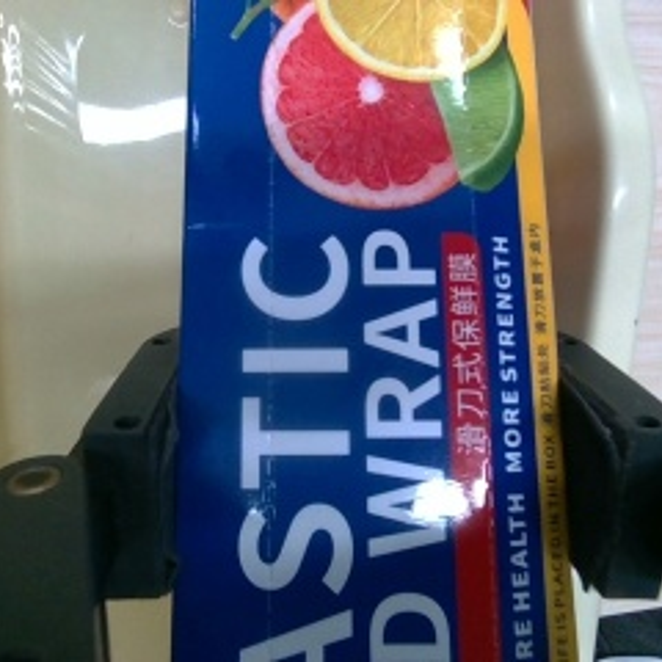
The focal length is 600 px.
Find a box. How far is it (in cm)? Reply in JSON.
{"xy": [362, 343], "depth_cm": 8.0}
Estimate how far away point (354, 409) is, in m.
0.08
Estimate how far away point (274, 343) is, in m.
0.08
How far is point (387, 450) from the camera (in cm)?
7.9
